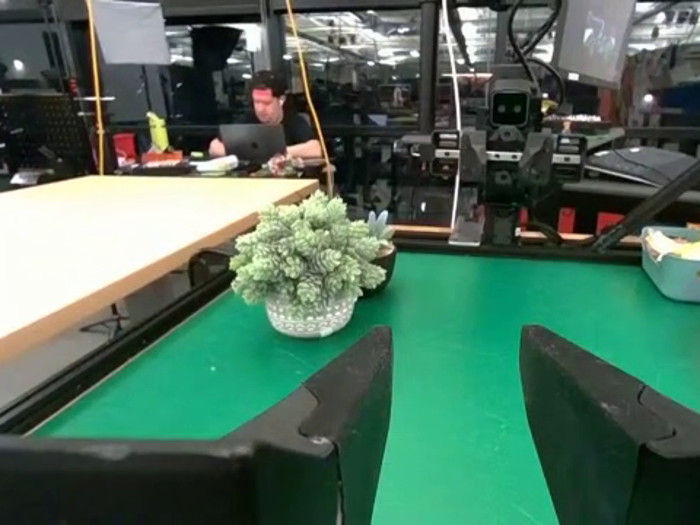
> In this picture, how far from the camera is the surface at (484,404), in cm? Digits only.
37.8
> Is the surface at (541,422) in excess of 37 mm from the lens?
Yep
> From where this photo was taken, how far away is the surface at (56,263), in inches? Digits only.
27.8
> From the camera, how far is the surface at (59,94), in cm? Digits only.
206.6
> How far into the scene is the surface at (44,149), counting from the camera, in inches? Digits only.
85.6
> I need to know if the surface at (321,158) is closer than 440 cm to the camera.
Yep
